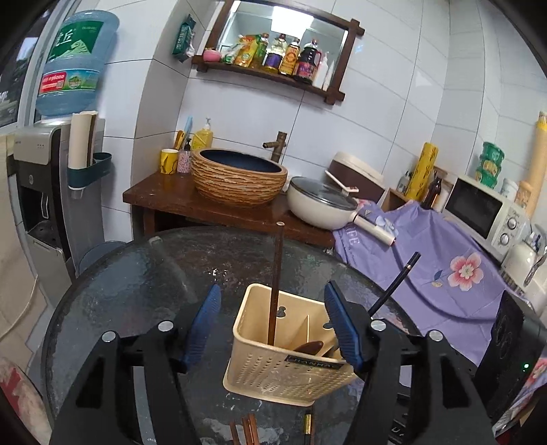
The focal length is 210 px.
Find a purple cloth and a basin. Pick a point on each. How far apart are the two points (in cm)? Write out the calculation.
Purple cloth: at (427, 259), depth ≈ 70.4 cm
Basin: at (239, 178), depth ≈ 65.0 cm
Gap in the image plane ≈ 81.5 cm
Depth gap = 70.4 − 65.0 = 5.4 cm
Total distance = √(gap in the image plane² + depth gap²) = √(81.5² + 5.4²) = 81.7 cm
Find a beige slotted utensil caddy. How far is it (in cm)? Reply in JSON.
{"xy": [287, 363], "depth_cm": 15.7}
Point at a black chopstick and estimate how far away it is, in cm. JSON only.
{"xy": [397, 283], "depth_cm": 20.0}
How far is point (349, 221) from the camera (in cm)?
76.3
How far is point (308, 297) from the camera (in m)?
0.443
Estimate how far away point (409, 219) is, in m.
0.897
